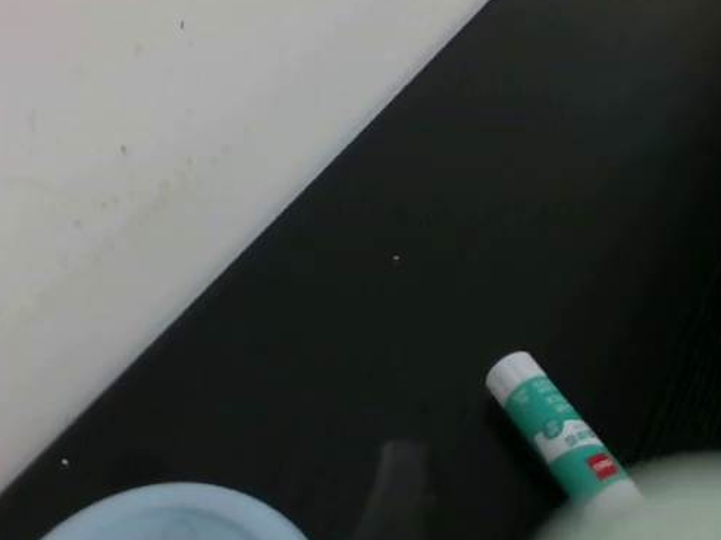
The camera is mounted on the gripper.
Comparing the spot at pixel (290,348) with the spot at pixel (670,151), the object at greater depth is the spot at pixel (670,151).
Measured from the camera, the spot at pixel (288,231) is 483 millimeters away.
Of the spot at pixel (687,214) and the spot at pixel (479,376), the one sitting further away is the spot at pixel (687,214).
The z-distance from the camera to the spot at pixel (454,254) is 472 millimeters.
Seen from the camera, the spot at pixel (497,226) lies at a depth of 488 millimeters.
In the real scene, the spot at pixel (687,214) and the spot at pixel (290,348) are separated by 230 millimeters, point to point.
